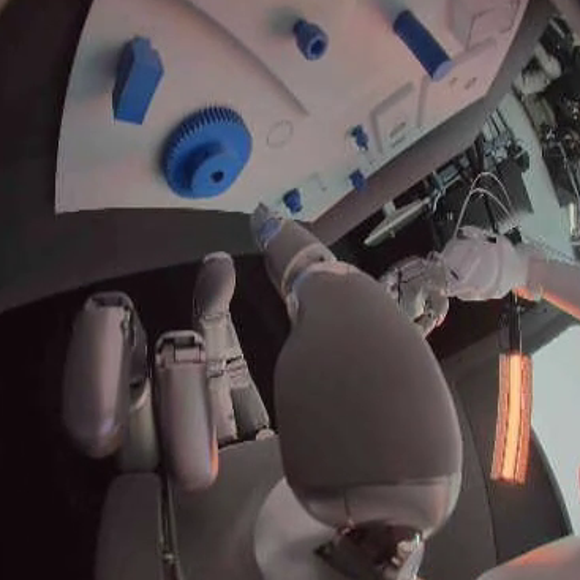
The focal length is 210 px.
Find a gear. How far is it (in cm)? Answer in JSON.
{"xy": [206, 150], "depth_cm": 10.6}
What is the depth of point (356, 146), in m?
0.213
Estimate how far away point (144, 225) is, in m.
0.157
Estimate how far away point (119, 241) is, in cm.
15.2
